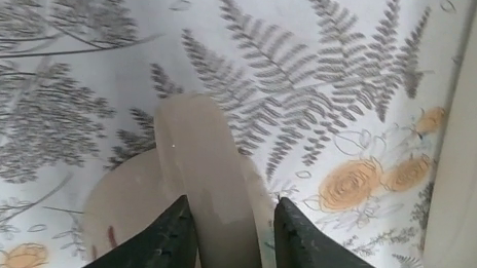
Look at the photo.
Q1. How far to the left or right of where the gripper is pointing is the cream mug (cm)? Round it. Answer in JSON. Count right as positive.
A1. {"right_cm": -1}

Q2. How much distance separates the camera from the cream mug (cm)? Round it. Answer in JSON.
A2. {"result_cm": 13}

